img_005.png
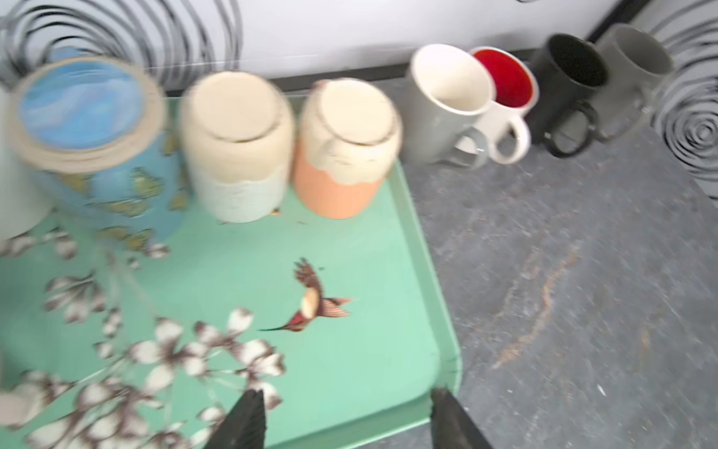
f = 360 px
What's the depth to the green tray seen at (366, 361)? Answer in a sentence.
In this image, the depth of the green tray seen at (366, 361) is roughly 306 mm.
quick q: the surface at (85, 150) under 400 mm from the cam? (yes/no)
Yes
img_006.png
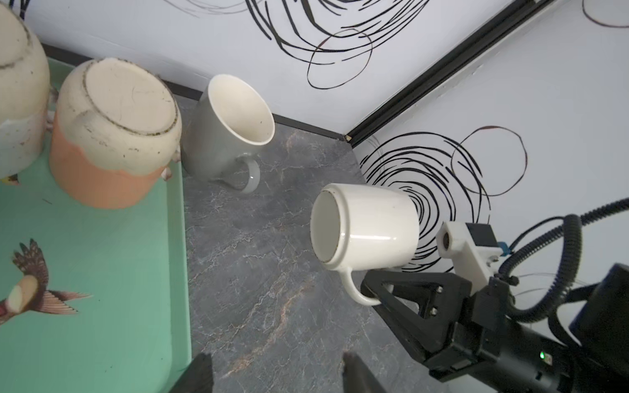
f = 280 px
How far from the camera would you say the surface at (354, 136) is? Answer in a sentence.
Along the camera's viewing axis, the surface at (354, 136) is 722 mm out.
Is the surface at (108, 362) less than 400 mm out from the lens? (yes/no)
Yes
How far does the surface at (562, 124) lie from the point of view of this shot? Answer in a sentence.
The distance between the camera and the surface at (562, 124) comes out to 512 mm.
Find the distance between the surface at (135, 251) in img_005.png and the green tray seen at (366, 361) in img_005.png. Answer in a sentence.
The surface at (135, 251) in img_005.png and the green tray seen at (366, 361) in img_005.png are 208 mm apart.
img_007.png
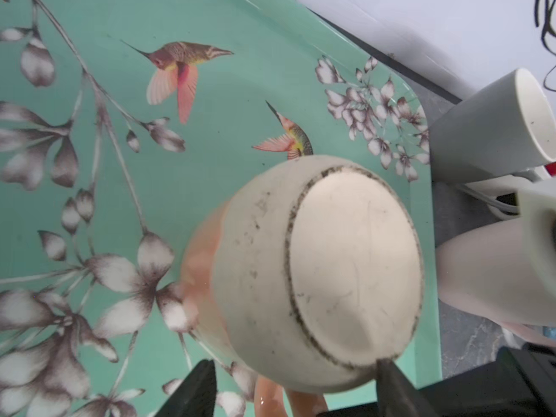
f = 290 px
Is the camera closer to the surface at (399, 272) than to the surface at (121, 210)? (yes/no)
Yes
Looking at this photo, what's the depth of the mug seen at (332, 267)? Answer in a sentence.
The camera sees the mug seen at (332, 267) at a depth of 96 mm.
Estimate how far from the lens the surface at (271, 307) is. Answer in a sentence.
The surface at (271, 307) has a depth from the camera of 89 mm.
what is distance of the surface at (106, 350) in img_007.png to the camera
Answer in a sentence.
In camera coordinates, the surface at (106, 350) in img_007.png has a depth of 138 mm.
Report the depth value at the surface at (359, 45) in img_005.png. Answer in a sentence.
Looking through the camera, the surface at (359, 45) in img_005.png is about 443 mm away.
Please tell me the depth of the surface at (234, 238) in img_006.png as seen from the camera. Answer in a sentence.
Along the camera's viewing axis, the surface at (234, 238) in img_006.png is 331 mm out.
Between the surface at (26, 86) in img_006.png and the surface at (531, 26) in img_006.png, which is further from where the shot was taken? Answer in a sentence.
Between the surface at (531, 26) in img_006.png and the surface at (26, 86) in img_006.png, the more distant from the lens is the surface at (531, 26) in img_006.png.
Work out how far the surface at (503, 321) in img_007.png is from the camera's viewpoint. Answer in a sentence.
The distance between the lens and the surface at (503, 321) in img_007.png is 237 mm.
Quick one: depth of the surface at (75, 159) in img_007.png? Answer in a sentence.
The z-distance from the camera to the surface at (75, 159) in img_007.png is 148 mm.
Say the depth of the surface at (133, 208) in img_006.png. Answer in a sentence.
The surface at (133, 208) in img_006.png lies at roughly 253 mm from the camera.
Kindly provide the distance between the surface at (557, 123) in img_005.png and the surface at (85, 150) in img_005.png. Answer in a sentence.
distance from the surface at (557, 123) in img_005.png to the surface at (85, 150) in img_005.png is roughly 467 mm
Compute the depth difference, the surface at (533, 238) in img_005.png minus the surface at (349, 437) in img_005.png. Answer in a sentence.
Subtracting the depth of the surface at (349, 437) in img_005.png from that of the surface at (533, 238) in img_005.png gives 134 mm.
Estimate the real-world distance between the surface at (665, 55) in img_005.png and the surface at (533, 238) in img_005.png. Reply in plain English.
Straight-line distance, the surface at (665, 55) in img_005.png to the surface at (533, 238) in img_005.png: 260 mm.
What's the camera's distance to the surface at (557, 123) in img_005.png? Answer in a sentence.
The surface at (557, 123) in img_005.png lies at roughly 433 mm from the camera.
